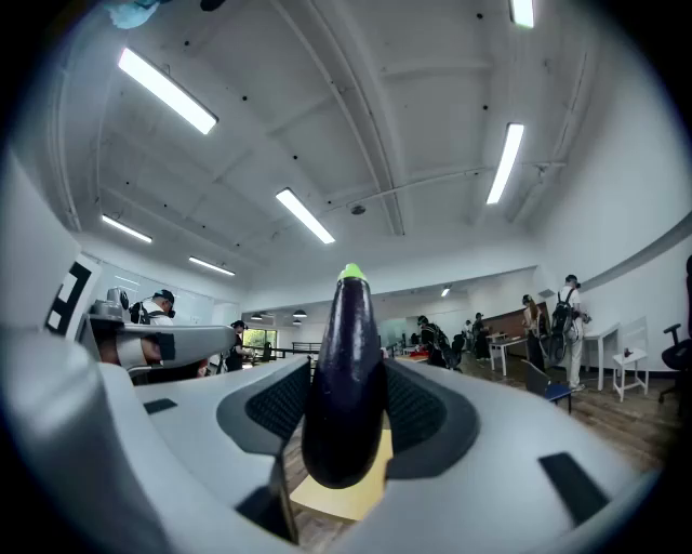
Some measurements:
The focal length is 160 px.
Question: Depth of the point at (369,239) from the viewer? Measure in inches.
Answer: I'd estimate 159.2 inches.

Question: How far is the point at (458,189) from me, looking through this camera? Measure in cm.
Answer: Estimated at 250.2 centimetres.

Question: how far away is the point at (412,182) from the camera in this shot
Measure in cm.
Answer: Maybe 247.9 centimetres.

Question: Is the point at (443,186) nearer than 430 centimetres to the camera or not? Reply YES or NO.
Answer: YES

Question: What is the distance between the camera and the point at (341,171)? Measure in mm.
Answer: Its depth is about 2401 millimetres.

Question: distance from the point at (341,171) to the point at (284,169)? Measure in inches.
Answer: Estimated: 36.8 inches.

